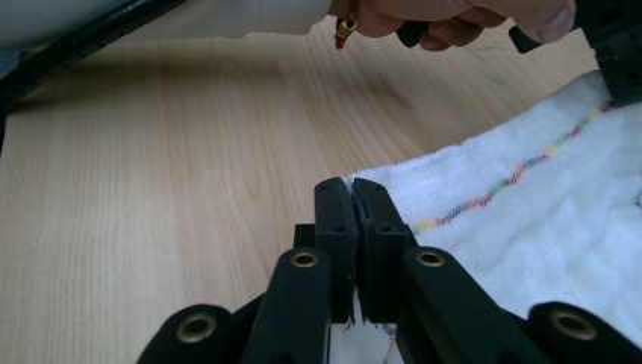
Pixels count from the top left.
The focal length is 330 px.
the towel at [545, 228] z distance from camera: 196 mm.
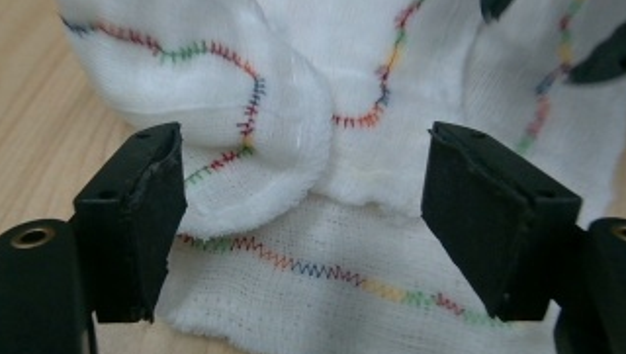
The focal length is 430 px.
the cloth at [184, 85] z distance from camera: 130 mm.
